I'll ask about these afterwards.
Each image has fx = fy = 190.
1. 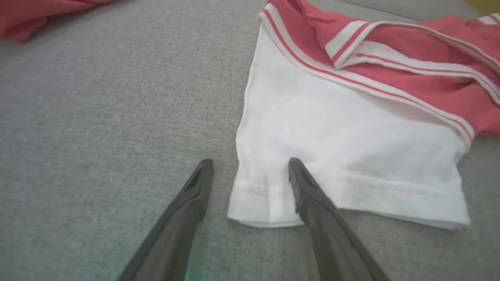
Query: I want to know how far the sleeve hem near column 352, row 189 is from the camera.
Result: It's about 0.098 m away.
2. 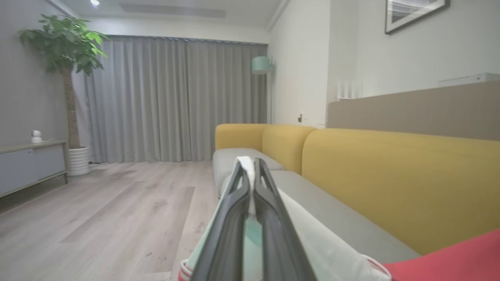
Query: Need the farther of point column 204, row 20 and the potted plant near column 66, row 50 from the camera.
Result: Point column 204, row 20 is the more distant one.
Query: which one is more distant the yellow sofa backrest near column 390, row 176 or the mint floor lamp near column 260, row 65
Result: The mint floor lamp, it's more distant.
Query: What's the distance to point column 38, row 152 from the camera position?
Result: The camera is 1.714 m from point column 38, row 152.
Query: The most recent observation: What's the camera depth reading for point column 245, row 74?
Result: Depth: 3.396 m.
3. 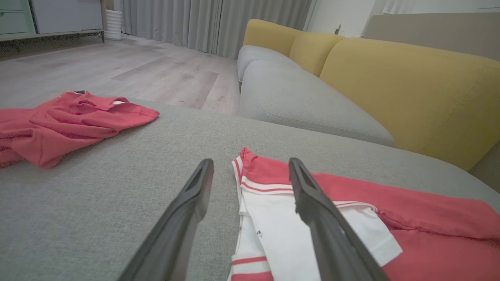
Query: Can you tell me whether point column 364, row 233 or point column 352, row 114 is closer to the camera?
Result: Point column 364, row 233, by the look of it.
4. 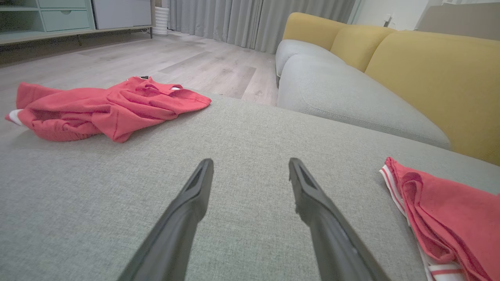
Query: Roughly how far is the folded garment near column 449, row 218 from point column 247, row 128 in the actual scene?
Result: About 0.264 m, straight-line.
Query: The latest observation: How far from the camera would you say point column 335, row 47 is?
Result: Roughly 2.296 m from the viewpoint.
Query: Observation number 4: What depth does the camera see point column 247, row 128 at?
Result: 0.308 m, roughly.
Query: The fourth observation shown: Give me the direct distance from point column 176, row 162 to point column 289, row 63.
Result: I'd say 1.289 m.
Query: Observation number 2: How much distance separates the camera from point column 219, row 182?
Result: The depth is 1.531 m.
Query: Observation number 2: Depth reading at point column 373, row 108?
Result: 1.176 m.
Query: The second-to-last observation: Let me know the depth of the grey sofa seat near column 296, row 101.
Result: About 0.696 m.
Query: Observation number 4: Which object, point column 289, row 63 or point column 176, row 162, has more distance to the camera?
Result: Point column 289, row 63 is farther.
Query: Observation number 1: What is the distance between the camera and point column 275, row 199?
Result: Approximately 0.095 m.
